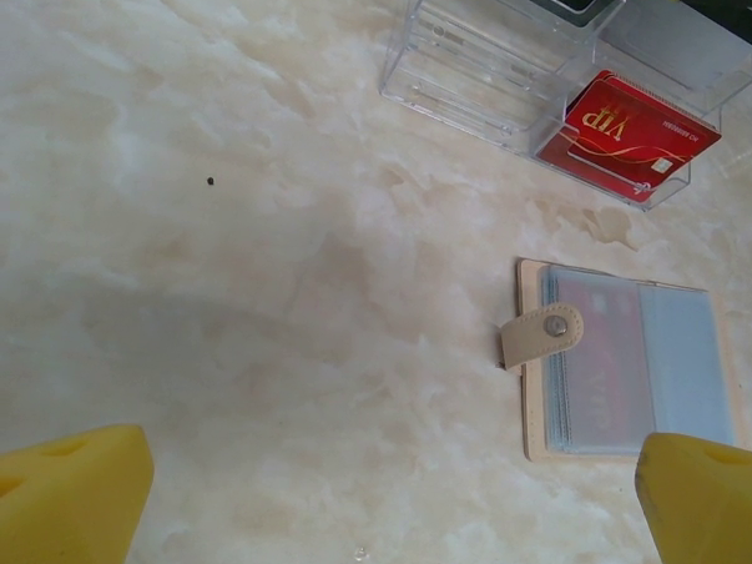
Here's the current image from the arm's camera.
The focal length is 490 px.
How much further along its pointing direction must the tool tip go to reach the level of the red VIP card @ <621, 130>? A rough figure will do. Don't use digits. two hundred twenty millimetres
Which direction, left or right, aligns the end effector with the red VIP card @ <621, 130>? right
